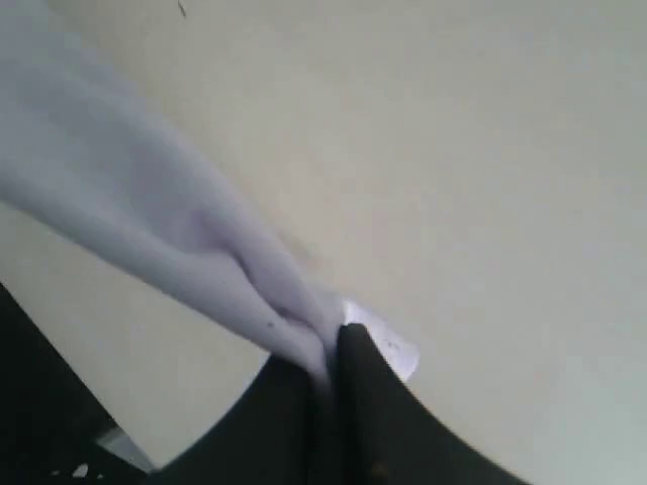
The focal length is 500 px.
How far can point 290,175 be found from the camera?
1.191ft

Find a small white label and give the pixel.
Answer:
[389,348]

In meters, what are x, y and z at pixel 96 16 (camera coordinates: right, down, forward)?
(-0.167, -0.153, 0.372)

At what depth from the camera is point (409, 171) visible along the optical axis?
367mm

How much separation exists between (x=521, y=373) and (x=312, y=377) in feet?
0.97

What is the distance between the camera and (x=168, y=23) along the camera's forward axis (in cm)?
37.4

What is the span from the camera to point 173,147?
35.4 cm

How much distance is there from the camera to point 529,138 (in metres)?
0.38

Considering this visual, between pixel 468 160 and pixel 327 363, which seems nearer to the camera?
pixel 327 363

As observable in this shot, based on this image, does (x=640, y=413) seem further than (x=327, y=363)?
Yes

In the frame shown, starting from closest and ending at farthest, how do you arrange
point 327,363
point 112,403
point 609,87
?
point 327,363
point 112,403
point 609,87

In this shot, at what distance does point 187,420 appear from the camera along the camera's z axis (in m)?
0.33

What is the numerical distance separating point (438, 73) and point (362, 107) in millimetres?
65

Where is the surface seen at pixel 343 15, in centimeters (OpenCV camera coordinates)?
(1.6, -15.5, 37.5)

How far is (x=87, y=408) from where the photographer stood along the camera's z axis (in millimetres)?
341

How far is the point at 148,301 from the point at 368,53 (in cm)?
24.0

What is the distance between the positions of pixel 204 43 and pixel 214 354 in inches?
8.86

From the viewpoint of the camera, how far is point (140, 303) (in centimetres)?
34.4
